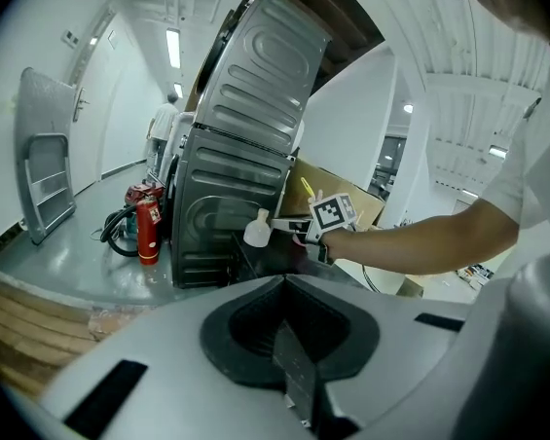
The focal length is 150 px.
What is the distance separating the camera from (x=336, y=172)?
1.39 meters

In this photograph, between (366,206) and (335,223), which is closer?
(335,223)

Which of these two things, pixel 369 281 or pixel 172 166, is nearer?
pixel 369 281

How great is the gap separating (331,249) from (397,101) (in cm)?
610.9

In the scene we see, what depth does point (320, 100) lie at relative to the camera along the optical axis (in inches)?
60.32

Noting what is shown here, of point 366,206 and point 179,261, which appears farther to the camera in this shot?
point 366,206

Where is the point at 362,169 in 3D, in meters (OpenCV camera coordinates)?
(0.800, -0.449, 1.167)

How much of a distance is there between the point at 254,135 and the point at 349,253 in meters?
0.59

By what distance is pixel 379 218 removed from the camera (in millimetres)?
1753

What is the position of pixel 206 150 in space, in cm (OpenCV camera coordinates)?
(-27.8, -27.6, 52.5)

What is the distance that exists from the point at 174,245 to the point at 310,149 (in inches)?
67.97

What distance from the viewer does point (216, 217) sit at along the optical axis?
0.68 m

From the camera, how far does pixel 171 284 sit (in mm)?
768

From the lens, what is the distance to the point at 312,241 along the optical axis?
1.025 ft

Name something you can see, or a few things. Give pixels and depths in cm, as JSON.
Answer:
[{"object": "bottle", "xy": [257, 231], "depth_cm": 43.2}]

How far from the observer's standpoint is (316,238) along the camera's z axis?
30.3 cm

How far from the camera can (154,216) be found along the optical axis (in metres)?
0.73

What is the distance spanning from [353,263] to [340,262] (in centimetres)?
7.6
